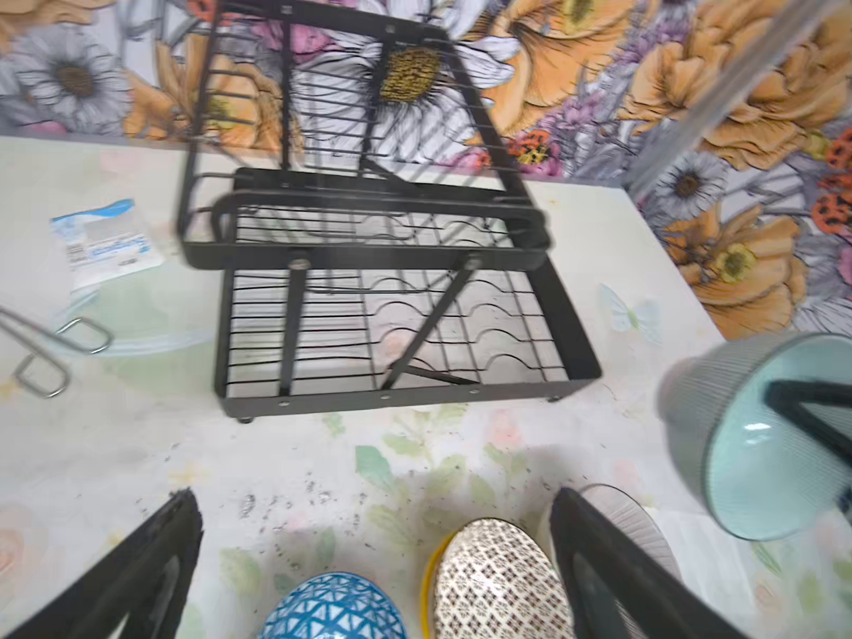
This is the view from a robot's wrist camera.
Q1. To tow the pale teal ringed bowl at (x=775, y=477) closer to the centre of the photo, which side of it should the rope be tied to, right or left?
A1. left

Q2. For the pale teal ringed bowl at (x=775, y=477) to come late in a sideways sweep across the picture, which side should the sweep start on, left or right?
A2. left

